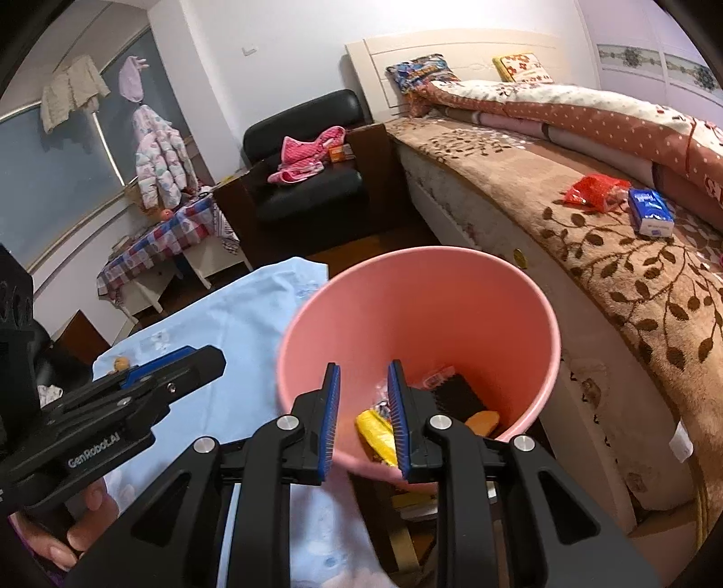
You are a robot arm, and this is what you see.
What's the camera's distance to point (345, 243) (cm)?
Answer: About 142.8 cm from the camera.
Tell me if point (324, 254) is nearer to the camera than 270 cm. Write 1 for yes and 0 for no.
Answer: 1
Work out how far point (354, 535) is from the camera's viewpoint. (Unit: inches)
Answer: Its depth is about 5.9 in.
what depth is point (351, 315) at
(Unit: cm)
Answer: Point (351, 315) sits about 29.5 cm away.
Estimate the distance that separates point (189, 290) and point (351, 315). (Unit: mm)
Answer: Approximately 1871 mm.
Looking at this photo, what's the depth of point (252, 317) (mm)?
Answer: Around 344 mm.
